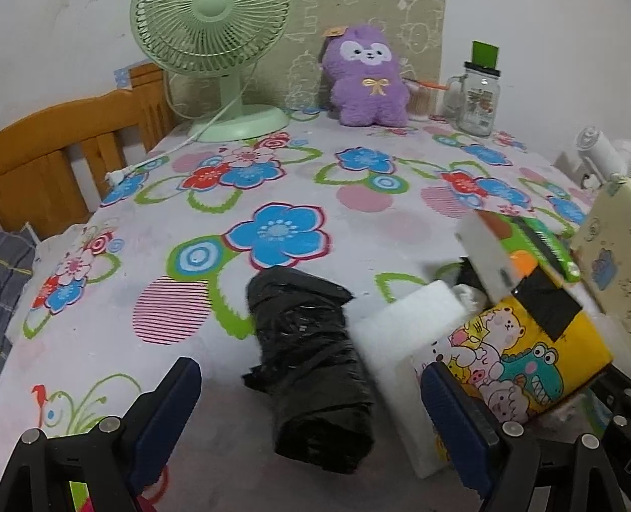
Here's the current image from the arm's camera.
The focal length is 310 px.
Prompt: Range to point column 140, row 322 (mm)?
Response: The depth is 175 millimetres.

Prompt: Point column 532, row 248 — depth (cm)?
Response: It's 14 centimetres away.

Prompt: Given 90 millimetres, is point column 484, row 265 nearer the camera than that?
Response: No.

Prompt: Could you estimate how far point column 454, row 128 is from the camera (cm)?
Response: Approximately 52 centimetres.

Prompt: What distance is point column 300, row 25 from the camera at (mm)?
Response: About 475 millimetres.

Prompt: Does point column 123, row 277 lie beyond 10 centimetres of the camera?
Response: Yes.

